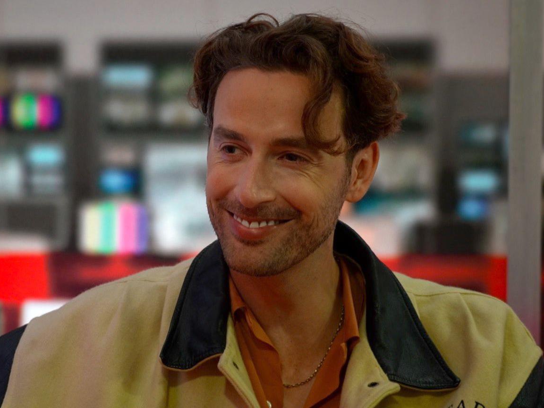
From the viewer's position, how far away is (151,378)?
1.56 m

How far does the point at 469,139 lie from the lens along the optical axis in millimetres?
3502

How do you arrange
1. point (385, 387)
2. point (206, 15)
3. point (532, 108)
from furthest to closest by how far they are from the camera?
point (206, 15) → point (532, 108) → point (385, 387)

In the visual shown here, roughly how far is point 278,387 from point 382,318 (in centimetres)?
27

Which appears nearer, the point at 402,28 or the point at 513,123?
the point at 513,123

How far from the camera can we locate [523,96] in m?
2.47

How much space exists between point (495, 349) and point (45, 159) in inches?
98.9

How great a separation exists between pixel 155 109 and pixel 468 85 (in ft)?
4.79

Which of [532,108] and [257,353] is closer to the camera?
[257,353]

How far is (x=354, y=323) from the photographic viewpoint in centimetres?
166

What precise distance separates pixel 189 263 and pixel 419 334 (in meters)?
0.55

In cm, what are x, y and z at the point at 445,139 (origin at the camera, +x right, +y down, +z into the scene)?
(83, -31, 360)

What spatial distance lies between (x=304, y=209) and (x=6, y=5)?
244cm

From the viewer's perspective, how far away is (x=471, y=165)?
3.49m

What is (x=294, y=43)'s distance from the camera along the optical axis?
5.22ft

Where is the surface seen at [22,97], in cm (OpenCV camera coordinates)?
(-116, -50, 351)

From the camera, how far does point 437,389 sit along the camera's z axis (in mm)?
1574

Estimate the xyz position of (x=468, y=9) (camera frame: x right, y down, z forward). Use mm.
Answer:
(894, -885, 3430)

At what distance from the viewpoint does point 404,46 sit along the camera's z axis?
3.52 m

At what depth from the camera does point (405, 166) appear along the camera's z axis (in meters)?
3.58

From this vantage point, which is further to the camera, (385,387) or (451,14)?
(451,14)

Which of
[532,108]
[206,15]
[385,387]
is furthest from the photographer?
[206,15]

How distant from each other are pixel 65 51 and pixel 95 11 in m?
0.24
